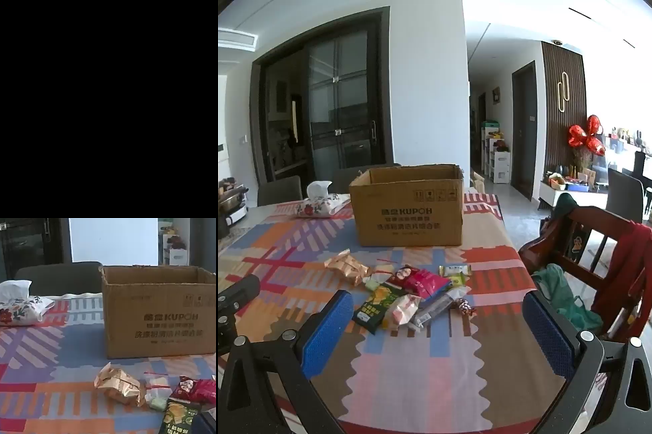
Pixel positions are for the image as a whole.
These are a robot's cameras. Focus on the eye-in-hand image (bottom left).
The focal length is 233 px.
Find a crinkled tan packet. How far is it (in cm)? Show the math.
Position in the image: (121, 387)
Endpoints: (113, 399), (130, 375)
Span in the image = √((130 − 113)² + (399 − 375)²) = 29 px
Actual span ≈ 4.3 cm
Depth = focal length × actual span ÷ span in the image = 233 × 4.3 ÷ 29 = 34.5 cm
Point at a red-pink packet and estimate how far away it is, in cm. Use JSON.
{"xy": [205, 391], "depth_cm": 30.7}
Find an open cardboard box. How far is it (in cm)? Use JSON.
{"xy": [163, 314], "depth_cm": 38.9}
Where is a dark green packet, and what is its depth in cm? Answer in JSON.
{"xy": [174, 427], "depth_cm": 27.2}
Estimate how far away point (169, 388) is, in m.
0.35
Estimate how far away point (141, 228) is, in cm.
138.3
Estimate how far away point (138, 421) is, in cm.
30.4
